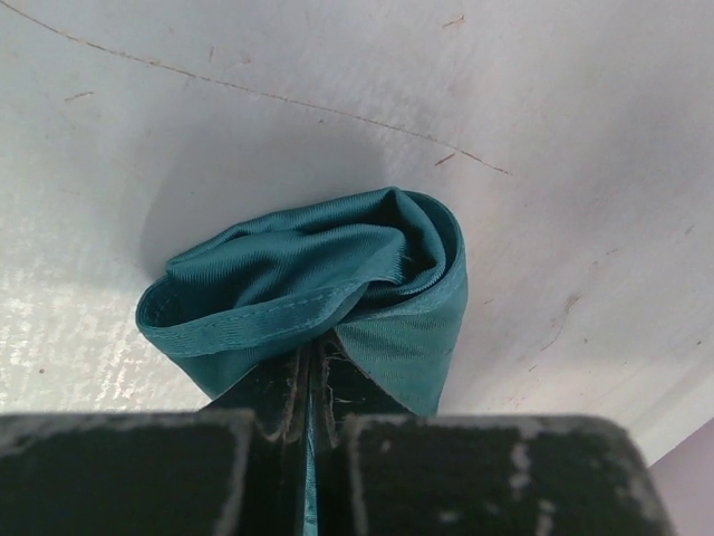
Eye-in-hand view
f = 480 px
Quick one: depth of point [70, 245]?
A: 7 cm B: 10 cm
B

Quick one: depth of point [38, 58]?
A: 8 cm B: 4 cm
A

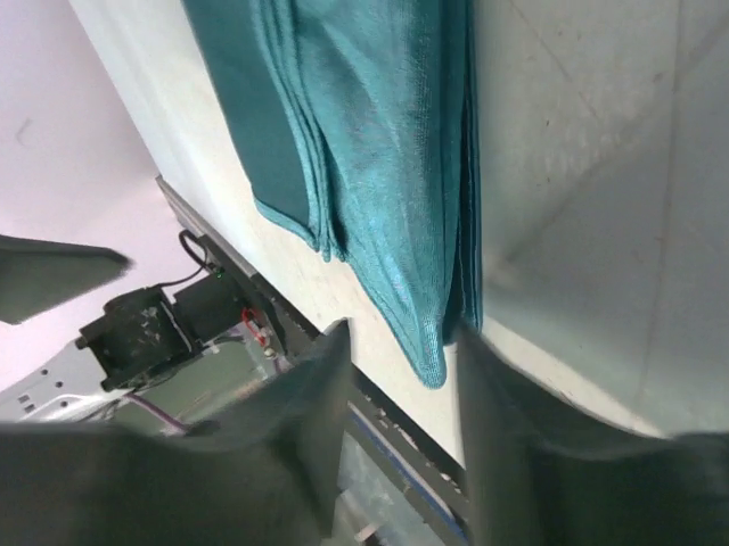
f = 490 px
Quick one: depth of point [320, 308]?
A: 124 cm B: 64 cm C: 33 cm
C

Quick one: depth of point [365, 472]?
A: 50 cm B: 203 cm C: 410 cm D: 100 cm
A

